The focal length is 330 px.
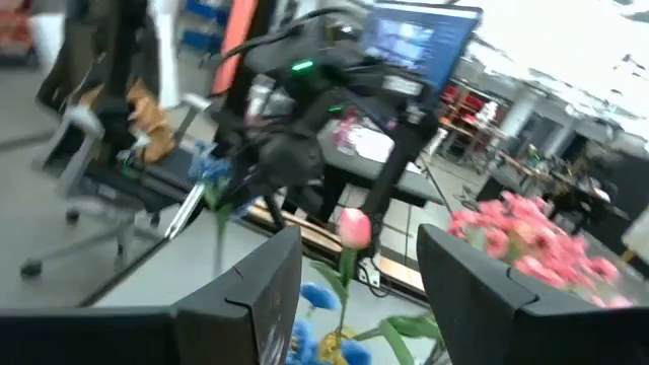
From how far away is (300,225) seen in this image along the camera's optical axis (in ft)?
2.93

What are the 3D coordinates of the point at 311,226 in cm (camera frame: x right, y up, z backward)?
(-4.5, -11.5, -90.2)

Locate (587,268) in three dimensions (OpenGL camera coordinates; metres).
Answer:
(0.267, -0.086, -0.335)

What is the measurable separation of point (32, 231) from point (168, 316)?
2.13 metres

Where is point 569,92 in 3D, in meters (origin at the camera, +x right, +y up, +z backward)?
(3.471, 1.324, -4.685)

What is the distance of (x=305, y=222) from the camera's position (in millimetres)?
908

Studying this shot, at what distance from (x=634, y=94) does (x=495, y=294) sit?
601.8 cm

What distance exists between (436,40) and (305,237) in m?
0.69

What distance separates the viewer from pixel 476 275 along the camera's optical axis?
0.07 metres

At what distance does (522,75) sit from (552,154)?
1273mm

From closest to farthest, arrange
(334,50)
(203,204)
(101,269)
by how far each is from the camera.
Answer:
(334,50) → (203,204) → (101,269)

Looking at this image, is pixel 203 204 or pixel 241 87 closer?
pixel 241 87

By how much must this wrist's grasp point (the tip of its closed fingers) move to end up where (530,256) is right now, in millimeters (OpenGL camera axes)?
(195, -54, -222)

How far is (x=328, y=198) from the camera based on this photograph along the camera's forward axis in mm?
1070

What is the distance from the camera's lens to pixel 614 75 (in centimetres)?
444.1

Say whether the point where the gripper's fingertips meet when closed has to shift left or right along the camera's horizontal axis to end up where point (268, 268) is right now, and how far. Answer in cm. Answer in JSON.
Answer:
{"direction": "left", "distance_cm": 2.4}

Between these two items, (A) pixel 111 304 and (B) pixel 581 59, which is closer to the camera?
(A) pixel 111 304

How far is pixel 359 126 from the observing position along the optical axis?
1.25 m

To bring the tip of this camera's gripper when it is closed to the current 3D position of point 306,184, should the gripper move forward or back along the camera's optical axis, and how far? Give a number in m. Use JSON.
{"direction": "forward", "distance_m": 0.283}

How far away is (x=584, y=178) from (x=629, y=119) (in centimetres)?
120.5

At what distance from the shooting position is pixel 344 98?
0.40 m

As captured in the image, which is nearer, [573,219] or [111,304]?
[111,304]

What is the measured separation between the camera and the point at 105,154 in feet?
2.54

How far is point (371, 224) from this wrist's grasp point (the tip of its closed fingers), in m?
0.59

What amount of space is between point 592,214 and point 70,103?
516.6 cm

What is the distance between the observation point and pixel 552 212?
446.7 centimetres

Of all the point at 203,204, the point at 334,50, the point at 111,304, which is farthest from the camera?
the point at 203,204
